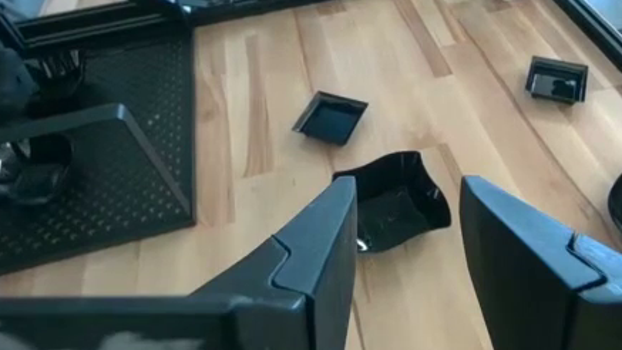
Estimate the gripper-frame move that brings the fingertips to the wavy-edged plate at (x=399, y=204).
11 millimeters to the right / 166 millimeters down / 279 millimeters forward

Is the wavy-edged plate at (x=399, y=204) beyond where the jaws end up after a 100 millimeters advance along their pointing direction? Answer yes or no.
yes

